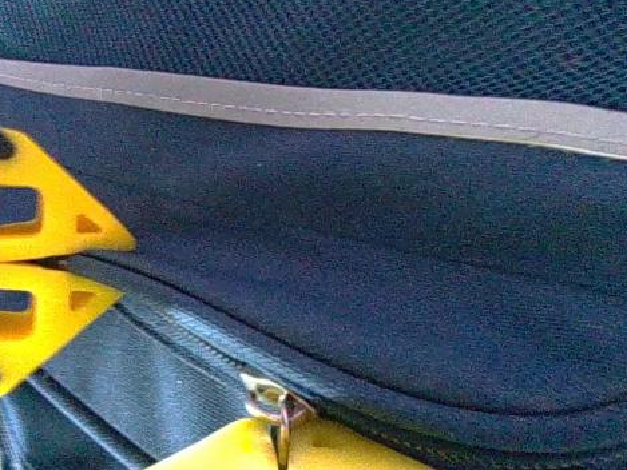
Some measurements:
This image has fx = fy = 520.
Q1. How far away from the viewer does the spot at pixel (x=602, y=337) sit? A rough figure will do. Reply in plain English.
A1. About 3 in.

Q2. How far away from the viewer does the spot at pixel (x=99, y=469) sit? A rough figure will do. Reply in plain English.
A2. About 6 in.

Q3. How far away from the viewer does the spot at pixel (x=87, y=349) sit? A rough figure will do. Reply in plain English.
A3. About 5 in.

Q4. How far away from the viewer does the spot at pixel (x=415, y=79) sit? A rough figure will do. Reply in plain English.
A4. About 4 in.

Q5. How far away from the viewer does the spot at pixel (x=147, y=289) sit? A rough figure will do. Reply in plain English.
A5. About 4 in.

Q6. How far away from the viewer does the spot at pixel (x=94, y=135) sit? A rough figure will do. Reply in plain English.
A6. About 6 in.

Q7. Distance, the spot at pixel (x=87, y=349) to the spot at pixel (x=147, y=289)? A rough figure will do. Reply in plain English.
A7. The distance is about 2 in.

